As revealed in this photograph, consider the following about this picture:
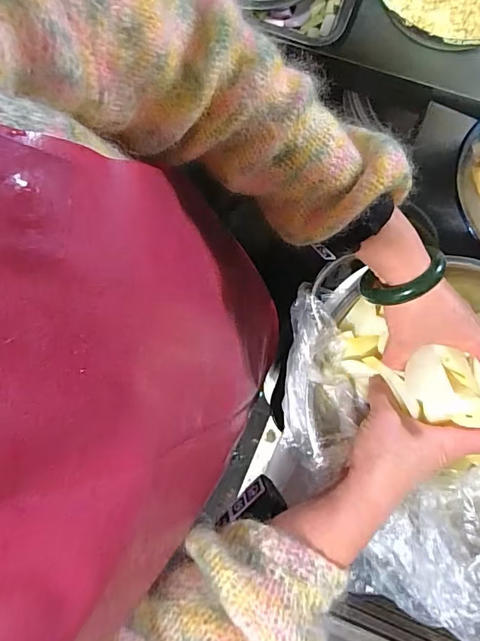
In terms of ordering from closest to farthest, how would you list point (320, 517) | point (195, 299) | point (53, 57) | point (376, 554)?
point (53, 57) < point (195, 299) < point (320, 517) < point (376, 554)

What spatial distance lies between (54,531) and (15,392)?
0.059 m

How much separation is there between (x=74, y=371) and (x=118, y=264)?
4.8 centimetres

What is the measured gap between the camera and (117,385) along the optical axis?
0.214 meters

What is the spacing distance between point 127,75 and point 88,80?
0.024 m

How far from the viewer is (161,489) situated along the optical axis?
265 mm

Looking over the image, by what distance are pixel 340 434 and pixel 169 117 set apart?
31.1cm

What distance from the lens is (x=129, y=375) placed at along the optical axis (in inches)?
8.71

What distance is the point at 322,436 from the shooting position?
1.354ft

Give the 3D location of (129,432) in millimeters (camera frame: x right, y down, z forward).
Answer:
(-50, 49, 225)

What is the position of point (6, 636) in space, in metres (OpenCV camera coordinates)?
(-0.077, 0.103, 0.181)

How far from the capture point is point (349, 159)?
0.995 feet

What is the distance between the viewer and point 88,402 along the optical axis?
20.2 cm

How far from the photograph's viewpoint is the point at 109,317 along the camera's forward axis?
0.204 m

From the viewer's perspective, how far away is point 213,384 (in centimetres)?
32.0

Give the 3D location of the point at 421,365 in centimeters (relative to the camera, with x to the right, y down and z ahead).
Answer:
(16.2, 3.6, 39.0)

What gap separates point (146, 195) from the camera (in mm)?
230

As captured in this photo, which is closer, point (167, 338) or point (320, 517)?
point (167, 338)

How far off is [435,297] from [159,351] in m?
0.232

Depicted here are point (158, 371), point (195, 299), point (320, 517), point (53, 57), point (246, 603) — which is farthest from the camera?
point (320, 517)

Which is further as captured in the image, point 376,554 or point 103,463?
point 376,554

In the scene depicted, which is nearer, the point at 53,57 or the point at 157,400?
the point at 53,57

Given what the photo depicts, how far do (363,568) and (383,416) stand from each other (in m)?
0.132
